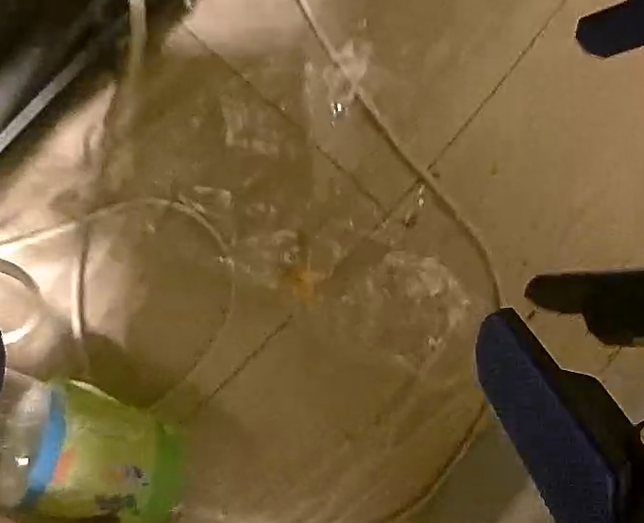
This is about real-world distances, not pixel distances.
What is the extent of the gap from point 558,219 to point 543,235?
0.045 ft

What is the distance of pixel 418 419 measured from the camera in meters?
0.326

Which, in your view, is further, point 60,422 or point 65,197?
point 65,197

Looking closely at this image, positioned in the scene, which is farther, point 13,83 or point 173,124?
point 173,124

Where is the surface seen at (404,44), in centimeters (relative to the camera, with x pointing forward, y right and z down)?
(31.0, 4.9, -12.0)

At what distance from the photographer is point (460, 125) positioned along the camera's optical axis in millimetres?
315

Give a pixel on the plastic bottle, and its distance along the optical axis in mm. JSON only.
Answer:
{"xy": [73, 453], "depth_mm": 225}

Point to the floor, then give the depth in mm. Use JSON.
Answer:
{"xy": [574, 128], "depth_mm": 320}

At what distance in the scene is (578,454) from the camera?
7.9 cm

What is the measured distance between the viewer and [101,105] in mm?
299

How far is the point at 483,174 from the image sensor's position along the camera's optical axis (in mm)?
318

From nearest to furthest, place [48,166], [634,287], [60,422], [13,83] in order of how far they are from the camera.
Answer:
[634,287]
[13,83]
[60,422]
[48,166]

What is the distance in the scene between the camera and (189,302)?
0.311 meters

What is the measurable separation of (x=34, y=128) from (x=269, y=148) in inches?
5.03

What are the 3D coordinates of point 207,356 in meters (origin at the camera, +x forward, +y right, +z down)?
(0.313, -0.061, 0.053)

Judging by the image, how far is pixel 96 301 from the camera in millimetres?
306

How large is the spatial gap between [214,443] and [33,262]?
0.476 feet

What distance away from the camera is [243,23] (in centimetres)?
30.4

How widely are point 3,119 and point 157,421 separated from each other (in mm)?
157
